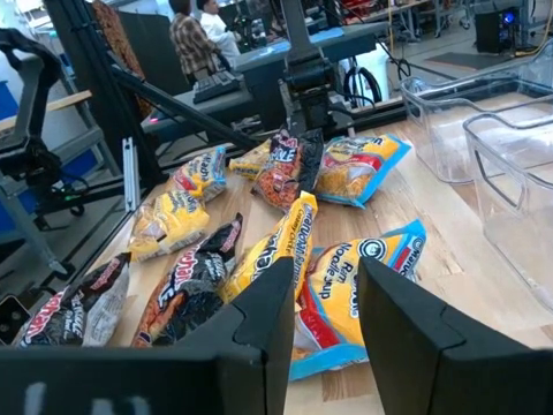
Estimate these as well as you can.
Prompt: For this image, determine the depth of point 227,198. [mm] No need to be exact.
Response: 576mm, roughly.

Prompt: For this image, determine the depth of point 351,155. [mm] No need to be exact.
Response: 498mm, roughly.

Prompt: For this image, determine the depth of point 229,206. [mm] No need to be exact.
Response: 550mm, roughly.

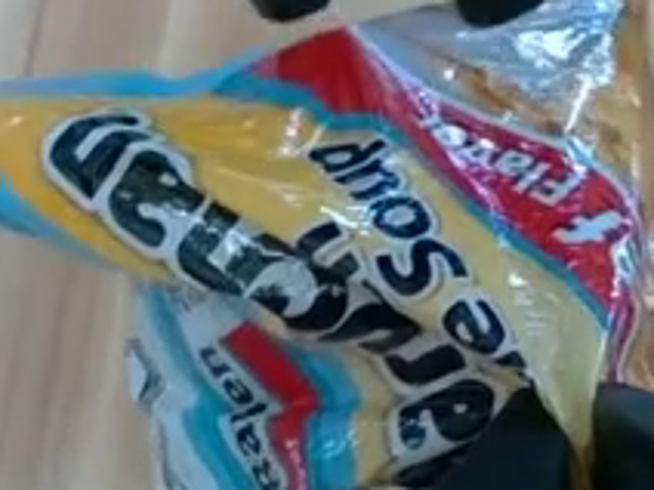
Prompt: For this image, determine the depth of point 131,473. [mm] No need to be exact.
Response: 242mm, roughly.

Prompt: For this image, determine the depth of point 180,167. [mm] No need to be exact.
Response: 112mm, roughly.

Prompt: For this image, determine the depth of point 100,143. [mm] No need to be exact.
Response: 115mm, roughly.

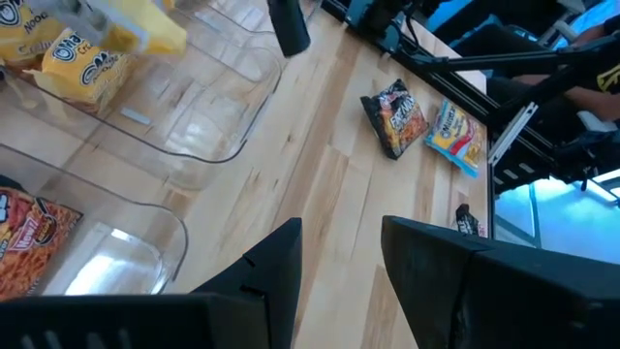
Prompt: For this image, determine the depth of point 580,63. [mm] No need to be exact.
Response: 597mm, roughly.

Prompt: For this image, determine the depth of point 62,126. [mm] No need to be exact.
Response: 334mm, roughly.

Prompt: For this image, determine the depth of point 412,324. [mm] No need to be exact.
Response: 83mm, roughly.

